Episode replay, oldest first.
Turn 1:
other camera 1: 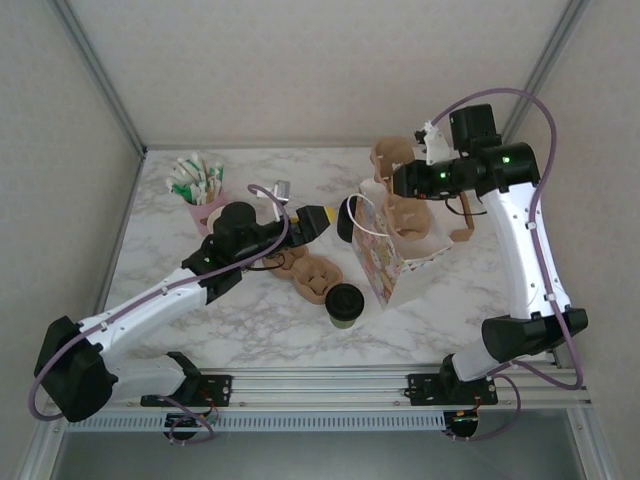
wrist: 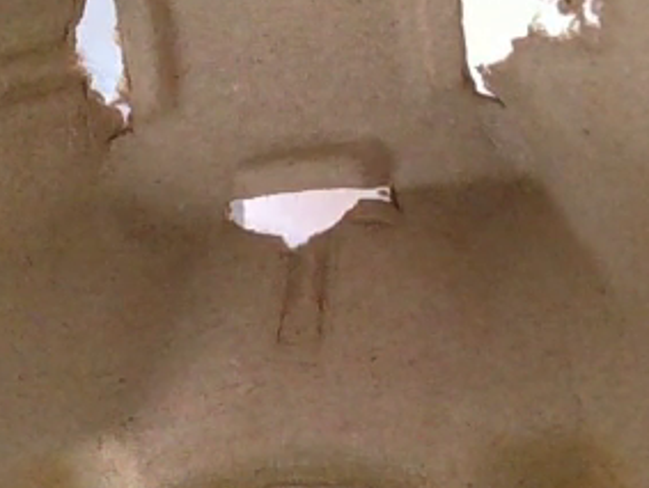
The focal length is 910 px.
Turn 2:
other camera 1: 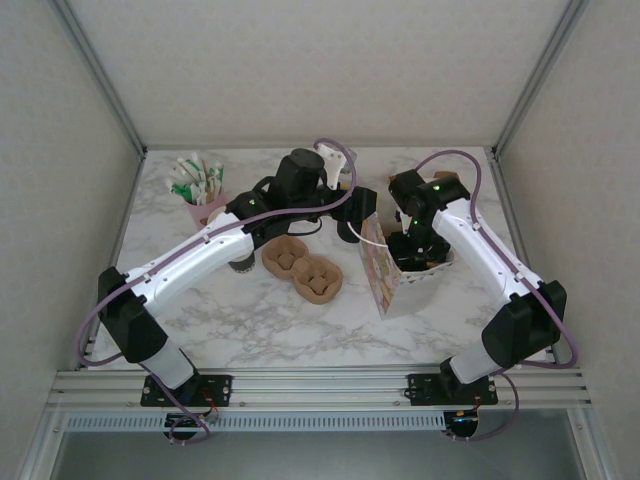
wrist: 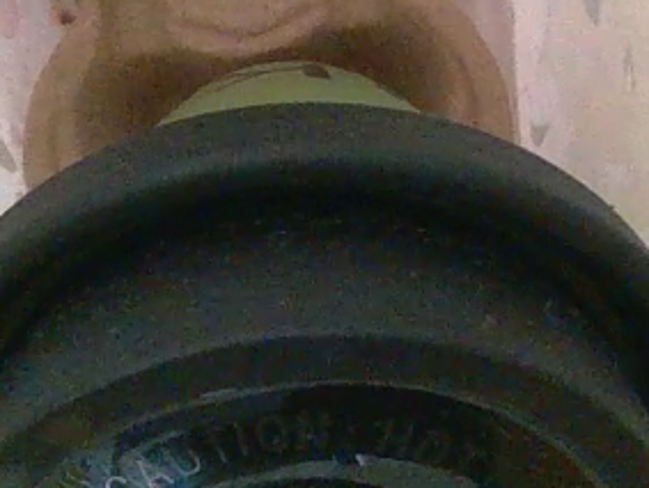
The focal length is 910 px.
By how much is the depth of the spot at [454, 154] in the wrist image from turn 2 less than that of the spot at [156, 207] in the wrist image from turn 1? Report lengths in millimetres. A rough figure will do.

35

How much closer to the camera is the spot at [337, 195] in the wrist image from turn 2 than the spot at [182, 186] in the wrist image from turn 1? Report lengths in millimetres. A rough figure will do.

35

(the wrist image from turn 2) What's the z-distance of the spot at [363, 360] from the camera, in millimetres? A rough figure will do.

67

